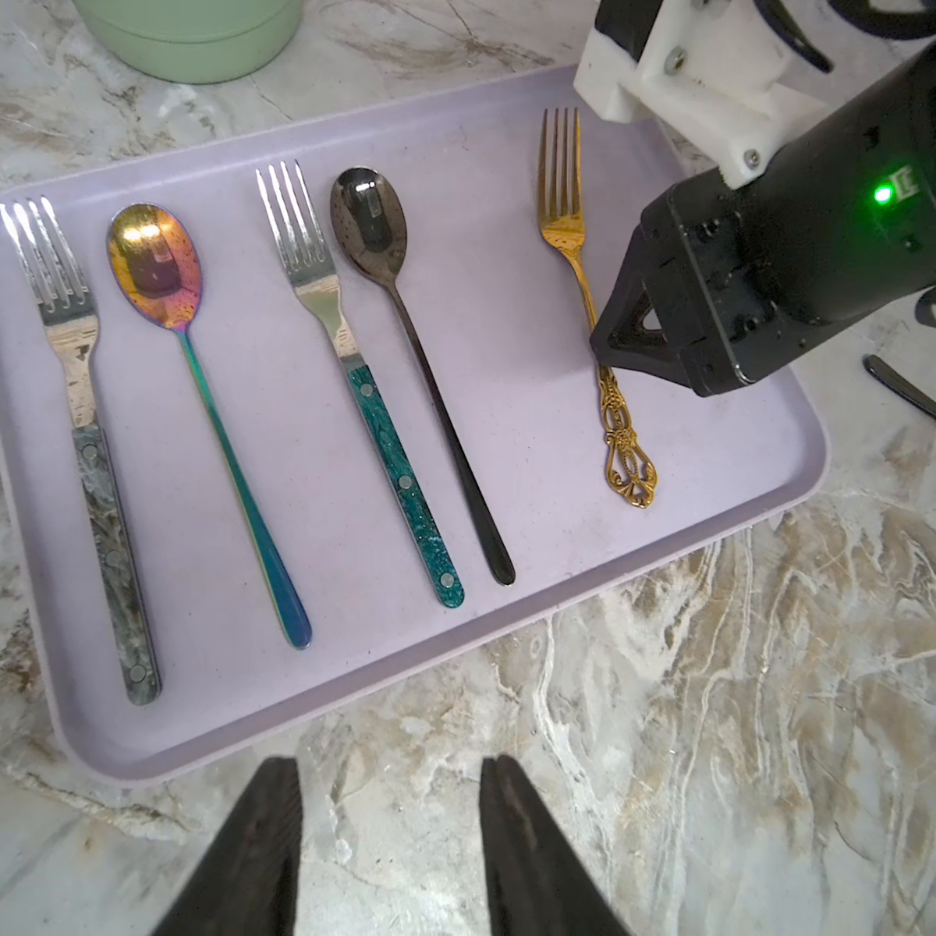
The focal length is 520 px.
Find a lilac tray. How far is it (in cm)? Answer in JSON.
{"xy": [736, 450], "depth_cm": 27.4}
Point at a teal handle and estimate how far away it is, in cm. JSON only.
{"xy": [367, 391], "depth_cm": 25.0}
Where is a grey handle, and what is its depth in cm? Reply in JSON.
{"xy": [102, 498], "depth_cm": 22.5}
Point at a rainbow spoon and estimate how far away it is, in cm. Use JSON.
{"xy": [154, 258], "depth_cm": 24.4}
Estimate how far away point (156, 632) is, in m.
0.22
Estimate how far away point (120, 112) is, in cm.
28.5
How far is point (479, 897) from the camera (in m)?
0.21
